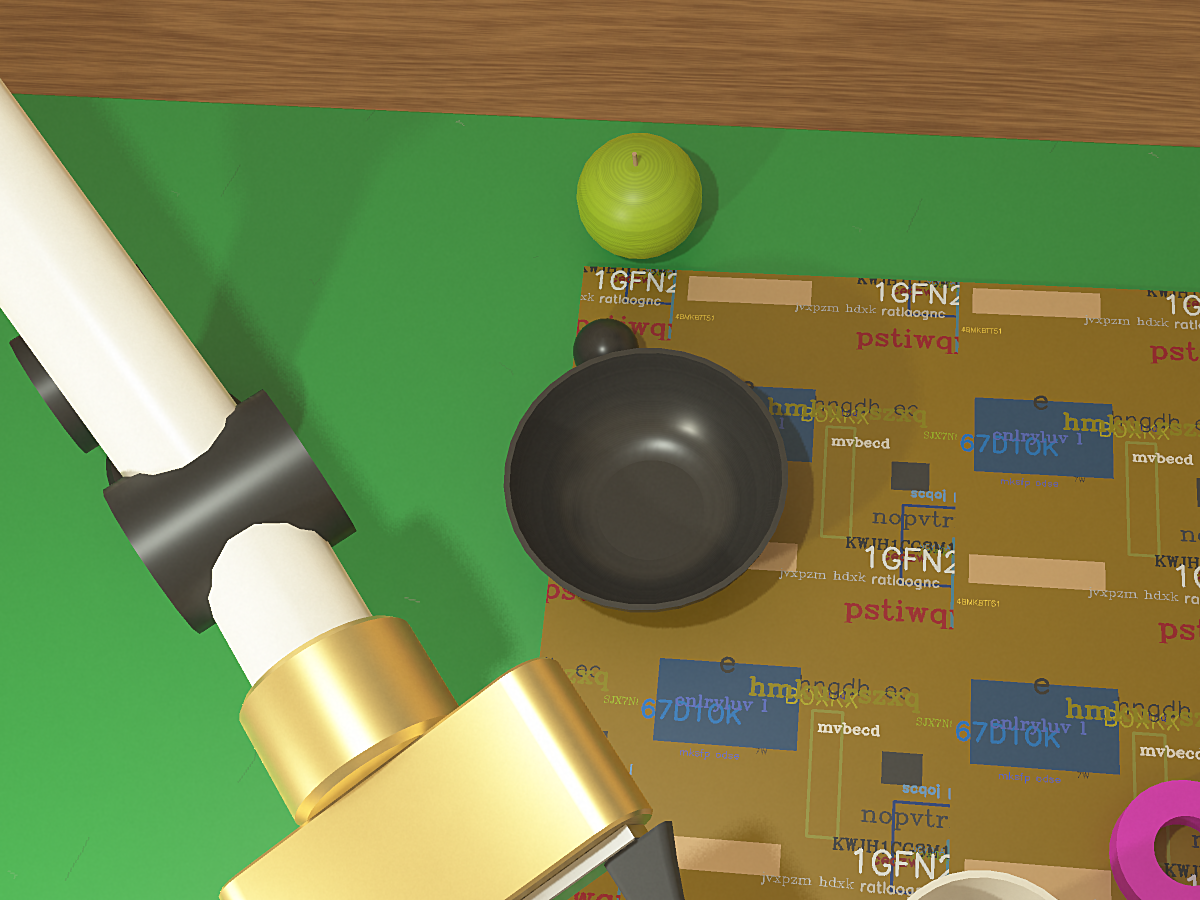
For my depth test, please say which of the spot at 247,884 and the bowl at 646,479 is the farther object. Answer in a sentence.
Between the spot at 247,884 and the bowl at 646,479, the greater distance from the camera belongs to the bowl at 646,479.
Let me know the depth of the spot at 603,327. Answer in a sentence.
By my estimate, the spot at 603,327 is 0.928 m from the camera.
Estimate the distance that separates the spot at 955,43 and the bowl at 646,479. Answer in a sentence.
Taking depth into account, the spot at 955,43 and the bowl at 646,479 are 1.036 m apart.
